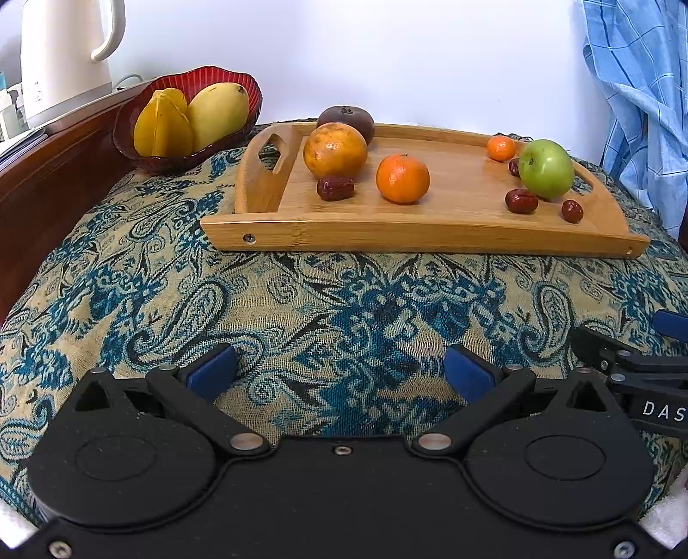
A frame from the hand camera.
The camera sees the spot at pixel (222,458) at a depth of 2 inches.
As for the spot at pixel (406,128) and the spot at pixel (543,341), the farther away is the spot at pixel (406,128).
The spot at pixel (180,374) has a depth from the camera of 4 inches.
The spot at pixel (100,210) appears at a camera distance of 12 inches.
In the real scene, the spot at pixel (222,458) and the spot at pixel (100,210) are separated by 14 inches, point to point.
